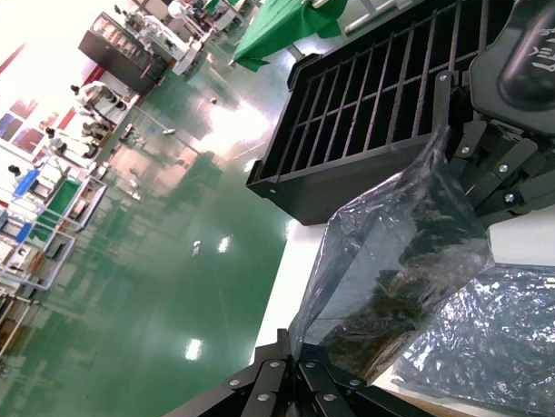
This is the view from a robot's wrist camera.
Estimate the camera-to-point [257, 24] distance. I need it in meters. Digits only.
1.90
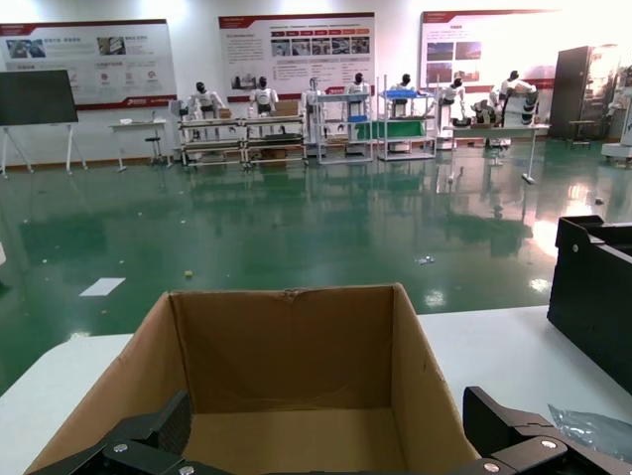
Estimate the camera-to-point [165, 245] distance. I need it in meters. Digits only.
3.31
